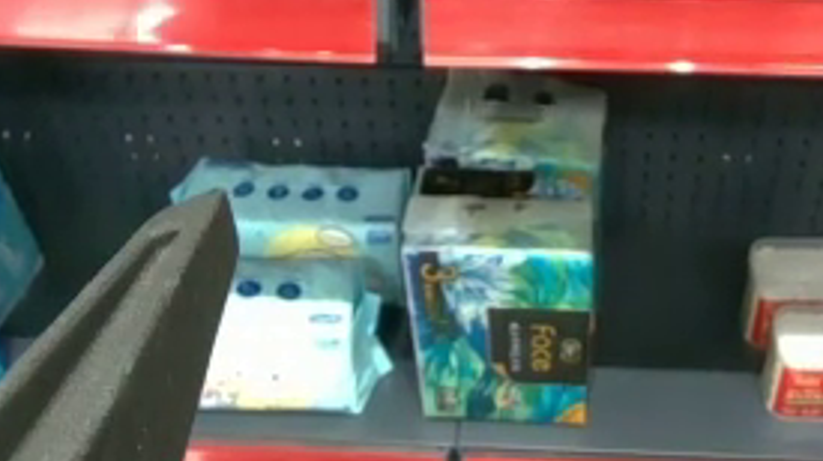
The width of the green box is 13.0 cm.
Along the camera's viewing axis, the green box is 66.8 cm out.
